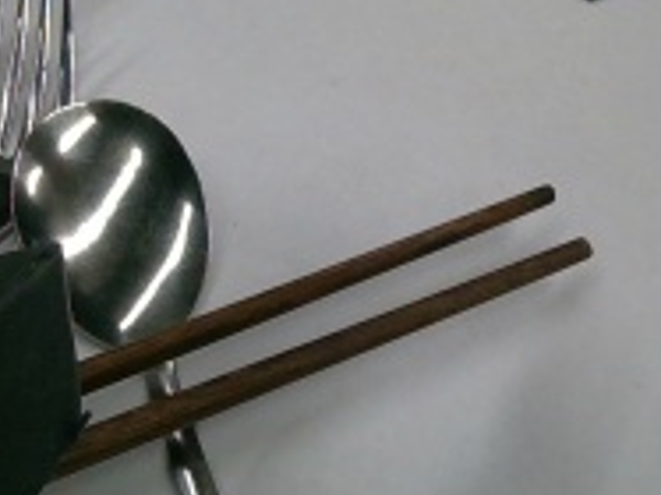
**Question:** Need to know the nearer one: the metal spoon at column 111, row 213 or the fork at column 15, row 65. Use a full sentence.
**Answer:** When the metal spoon at column 111, row 213 and the fork at column 15, row 65 are compared by distance to the camera, the closer is the metal spoon.

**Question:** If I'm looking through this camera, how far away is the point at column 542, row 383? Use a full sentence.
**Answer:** Looking through the camera, the point at column 542, row 383 is about 152 mm away.

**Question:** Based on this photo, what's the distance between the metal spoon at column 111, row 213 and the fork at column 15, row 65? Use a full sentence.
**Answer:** Going straight from the metal spoon at column 111, row 213 to the fork at column 15, row 65 covers 64 mm.

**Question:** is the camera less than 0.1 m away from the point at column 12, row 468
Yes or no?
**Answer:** Yes

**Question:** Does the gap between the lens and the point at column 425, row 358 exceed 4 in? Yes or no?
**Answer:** Yes

